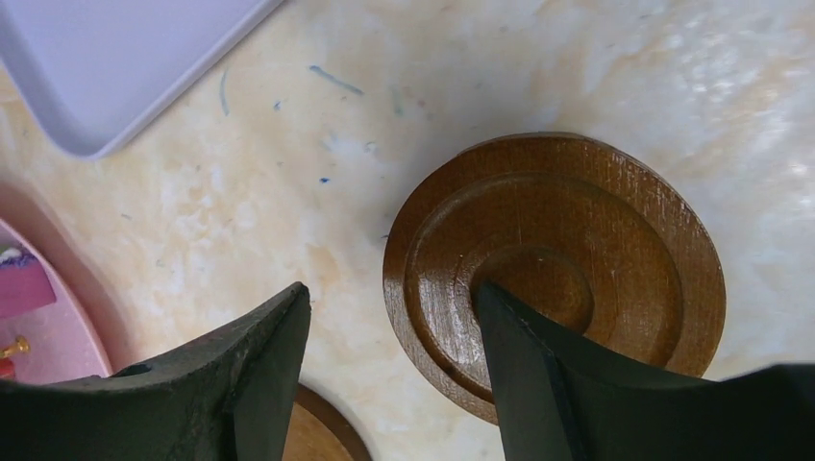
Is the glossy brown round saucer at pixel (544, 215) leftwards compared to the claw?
nope

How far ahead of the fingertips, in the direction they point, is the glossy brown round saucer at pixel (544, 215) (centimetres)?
0.9

